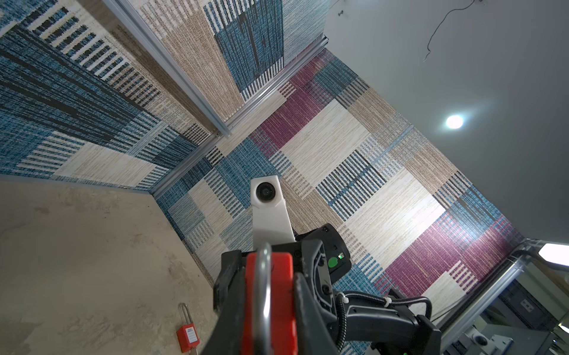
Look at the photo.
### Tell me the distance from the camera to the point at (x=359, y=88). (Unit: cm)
81.9 cm

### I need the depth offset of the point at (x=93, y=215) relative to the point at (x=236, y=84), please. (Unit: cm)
-20.7 cm

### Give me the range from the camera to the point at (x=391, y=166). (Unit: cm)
75.3 cm

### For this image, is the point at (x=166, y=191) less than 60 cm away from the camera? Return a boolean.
False

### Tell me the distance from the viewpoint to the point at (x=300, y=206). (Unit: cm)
76.9 cm

